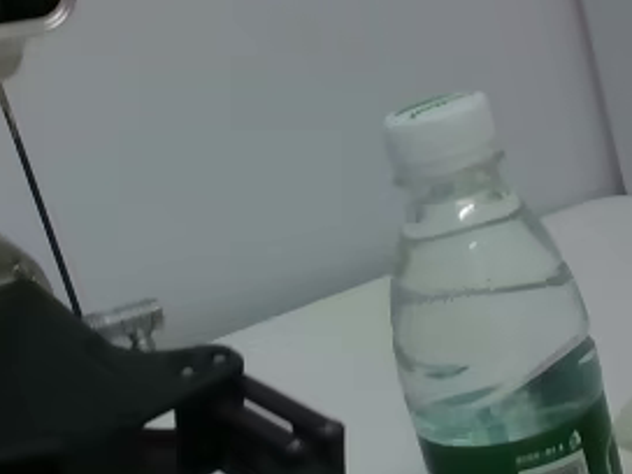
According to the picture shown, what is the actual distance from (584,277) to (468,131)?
0.395 meters

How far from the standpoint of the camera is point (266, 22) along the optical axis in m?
0.843

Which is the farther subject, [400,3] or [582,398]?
[400,3]

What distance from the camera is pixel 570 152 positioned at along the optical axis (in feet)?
3.002

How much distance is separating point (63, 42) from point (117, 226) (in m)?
0.112

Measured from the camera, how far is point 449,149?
40.1cm

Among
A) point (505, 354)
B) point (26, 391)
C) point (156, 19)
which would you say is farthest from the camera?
point (156, 19)

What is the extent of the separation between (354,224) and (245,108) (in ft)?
0.337

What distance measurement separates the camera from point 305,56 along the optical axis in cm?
85.4

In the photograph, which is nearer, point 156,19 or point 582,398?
point 582,398

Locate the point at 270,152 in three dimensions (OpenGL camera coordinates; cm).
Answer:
(-2.8, 5.2, -86.1)

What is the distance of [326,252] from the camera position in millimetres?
884

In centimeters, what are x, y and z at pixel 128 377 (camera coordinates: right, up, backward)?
(-4.4, -3.3, -32.9)

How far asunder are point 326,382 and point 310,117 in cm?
20.1

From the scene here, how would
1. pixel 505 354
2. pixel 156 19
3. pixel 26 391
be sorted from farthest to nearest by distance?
1. pixel 156 19
2. pixel 505 354
3. pixel 26 391

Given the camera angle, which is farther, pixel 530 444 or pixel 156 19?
pixel 156 19

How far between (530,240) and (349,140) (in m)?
0.464

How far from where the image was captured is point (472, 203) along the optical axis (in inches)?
16.09

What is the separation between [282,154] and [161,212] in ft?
0.270

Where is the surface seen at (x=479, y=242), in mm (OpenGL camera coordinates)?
(47, -2, -409)

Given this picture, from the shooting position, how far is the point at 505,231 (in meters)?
0.411

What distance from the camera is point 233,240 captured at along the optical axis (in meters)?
0.866

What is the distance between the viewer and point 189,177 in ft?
2.786
